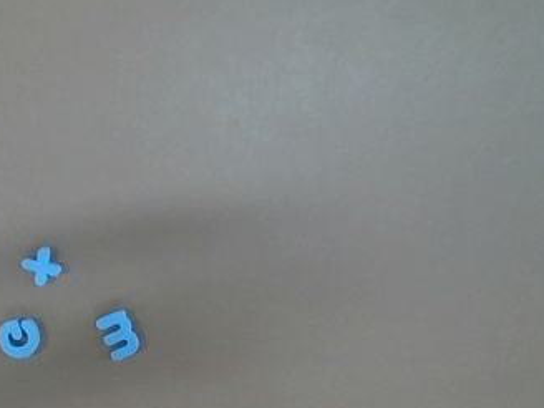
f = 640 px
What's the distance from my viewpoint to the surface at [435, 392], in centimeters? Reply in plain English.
Close to 52.0 cm.
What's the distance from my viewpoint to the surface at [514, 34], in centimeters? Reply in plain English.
Close to 50.3 cm.
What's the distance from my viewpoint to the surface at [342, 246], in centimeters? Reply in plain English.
Close to 50.3 cm.
